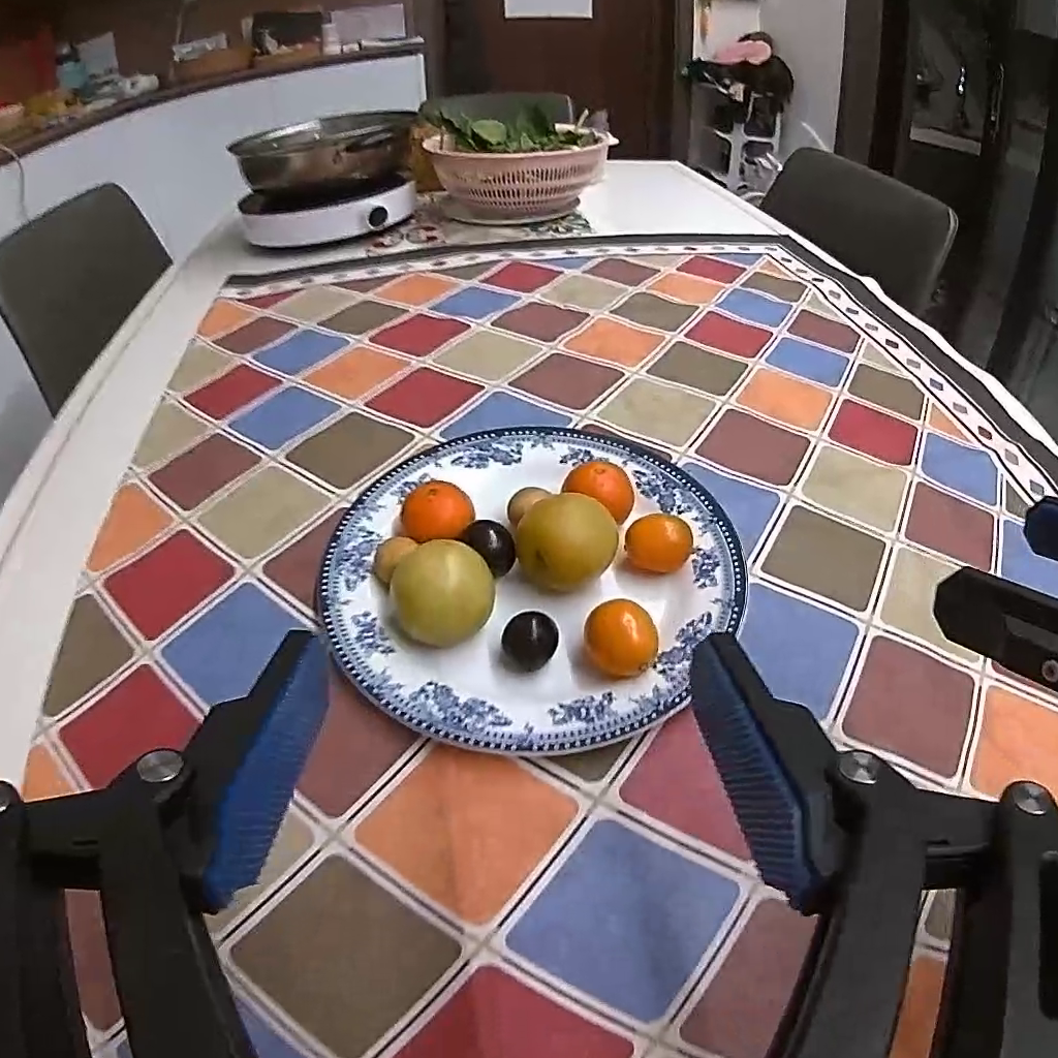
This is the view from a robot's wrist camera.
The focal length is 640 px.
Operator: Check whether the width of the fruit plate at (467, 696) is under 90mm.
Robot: no
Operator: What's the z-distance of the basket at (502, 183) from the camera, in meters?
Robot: roughly 0.717m
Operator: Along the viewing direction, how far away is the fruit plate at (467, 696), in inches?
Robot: roughly 10.4in
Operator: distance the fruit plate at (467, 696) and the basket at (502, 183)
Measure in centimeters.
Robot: roughly 64.1cm
